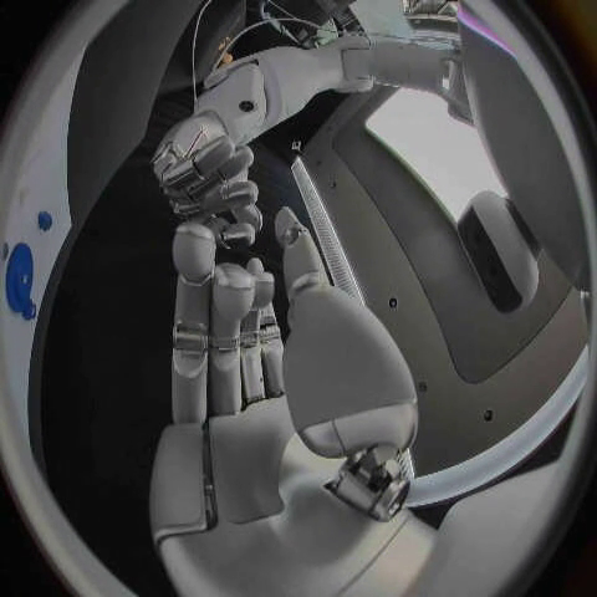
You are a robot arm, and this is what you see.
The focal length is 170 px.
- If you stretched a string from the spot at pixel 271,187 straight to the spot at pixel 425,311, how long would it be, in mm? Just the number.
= 1831
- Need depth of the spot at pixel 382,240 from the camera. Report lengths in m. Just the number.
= 1.426
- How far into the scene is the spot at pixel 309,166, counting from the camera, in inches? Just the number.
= 89.0
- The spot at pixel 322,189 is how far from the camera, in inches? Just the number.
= 80.1
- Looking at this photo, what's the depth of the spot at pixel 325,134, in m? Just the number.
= 2.006
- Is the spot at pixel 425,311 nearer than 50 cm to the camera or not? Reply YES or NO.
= NO.
